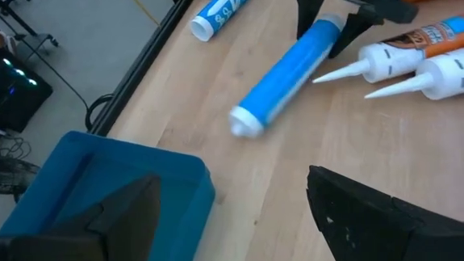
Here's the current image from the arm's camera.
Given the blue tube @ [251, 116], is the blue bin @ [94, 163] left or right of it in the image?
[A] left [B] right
A
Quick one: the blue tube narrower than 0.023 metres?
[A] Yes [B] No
B
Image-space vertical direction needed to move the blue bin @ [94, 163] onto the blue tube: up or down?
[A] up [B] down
A
